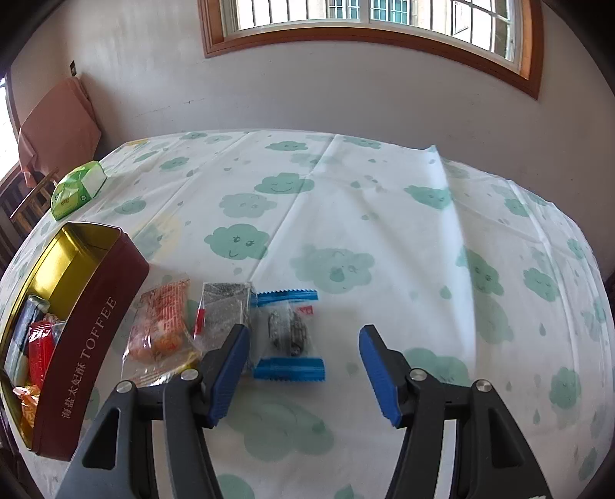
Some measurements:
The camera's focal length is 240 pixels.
Q1. Distance of the spot at pixel (238,208) from the lens in centimetres?
A1. 24.5 cm

Q2. Distance of the spot at pixel (160,261) from the lens in centimetres?
A2. 20.4 cm

Q3. Distance of the spot at pixel (185,220) from the lens in centimetres?
A3. 24.0 cm

